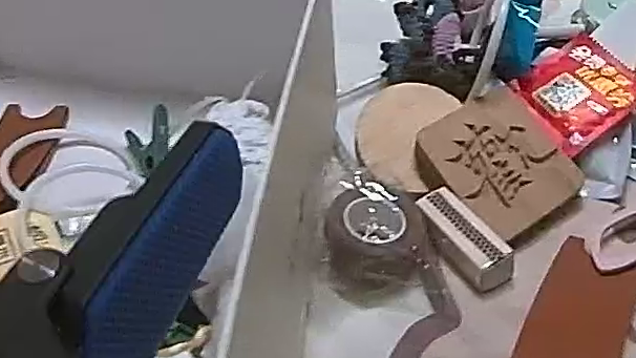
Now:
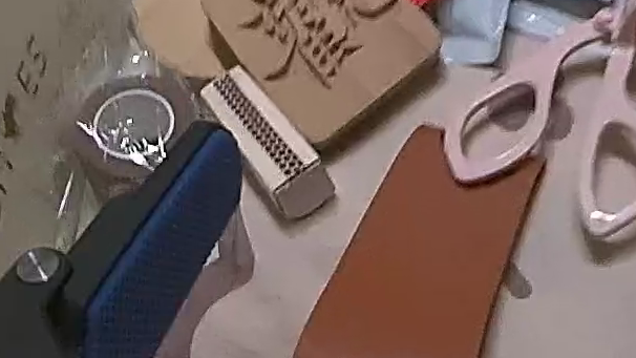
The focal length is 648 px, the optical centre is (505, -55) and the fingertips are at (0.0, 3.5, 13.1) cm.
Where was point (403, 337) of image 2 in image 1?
out of view
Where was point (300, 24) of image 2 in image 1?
[489, 162]
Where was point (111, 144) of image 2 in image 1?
[362, 233]
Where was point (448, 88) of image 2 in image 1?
[584, 213]
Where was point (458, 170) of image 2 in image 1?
[598, 264]
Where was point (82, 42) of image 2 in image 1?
[319, 157]
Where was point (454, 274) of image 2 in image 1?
[601, 325]
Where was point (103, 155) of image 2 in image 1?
[359, 242]
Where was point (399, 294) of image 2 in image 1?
[568, 335]
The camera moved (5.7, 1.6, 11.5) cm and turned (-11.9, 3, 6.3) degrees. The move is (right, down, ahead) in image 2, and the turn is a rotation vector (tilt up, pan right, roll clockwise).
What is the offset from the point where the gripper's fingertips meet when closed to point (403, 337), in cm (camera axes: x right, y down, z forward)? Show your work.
Same point in image 1: out of view, so can't triangulate
Depth by eye: about 13.9 cm
Right of the camera: about -2.5 cm
Down from the camera: about 9.8 cm
Offset = (right, down, depth) - fingertips = (-2.5, 9.8, 13.9) - (0.0, 3.5, 13.1) = (-2.5, 6.3, 0.8) cm
Between the fingers? no
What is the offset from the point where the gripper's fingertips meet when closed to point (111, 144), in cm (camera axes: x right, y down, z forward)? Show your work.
Same point in image 1: (362, 233)
Lens distortion: too large to triangulate
Depth by eye: about 17.1 cm
Right of the camera: about -12.5 cm
Down from the camera: about 6.3 cm
Offset = (right, down, depth) - fingertips = (-12.5, 6.3, 17.1) - (0.0, 3.5, 13.1) = (-12.5, 2.8, 4.0) cm
Between the fingers? no
